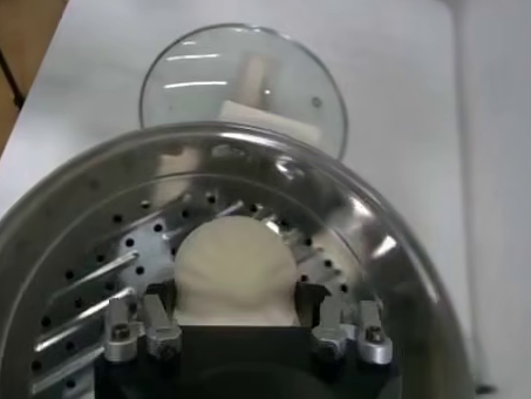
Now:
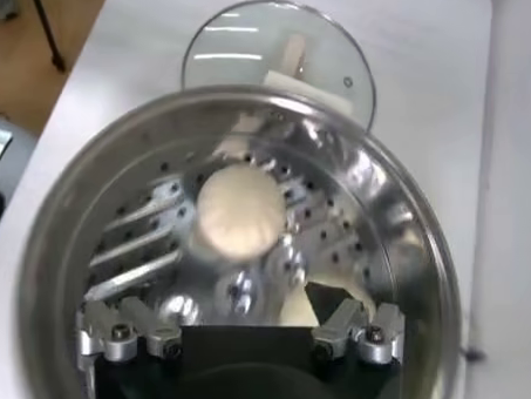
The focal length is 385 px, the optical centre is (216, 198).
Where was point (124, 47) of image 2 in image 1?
[76, 85]
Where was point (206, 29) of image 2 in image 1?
[163, 60]
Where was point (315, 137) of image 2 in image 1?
[284, 172]
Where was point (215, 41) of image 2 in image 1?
[175, 70]
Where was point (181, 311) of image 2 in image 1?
hidden
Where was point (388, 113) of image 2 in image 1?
[361, 131]
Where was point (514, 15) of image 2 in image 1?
[474, 23]
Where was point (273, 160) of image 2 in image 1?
[240, 200]
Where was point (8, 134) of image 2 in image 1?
out of view
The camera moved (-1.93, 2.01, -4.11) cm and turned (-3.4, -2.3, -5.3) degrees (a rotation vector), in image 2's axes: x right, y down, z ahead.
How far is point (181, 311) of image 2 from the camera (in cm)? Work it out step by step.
In image 1: hidden, so can't triangulate
Depth by eye ≈ 31.7 cm
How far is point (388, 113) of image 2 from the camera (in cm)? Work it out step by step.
In image 1: (361, 131)
Lens distortion: small
With the camera's turn undone = (361, 131) rotated by (3.4, 2.3, 5.3) degrees = (388, 121)
Disparity in y = 121 - 113 = 8 px, too small to triangulate
Depth by eye ≈ 55.9 cm
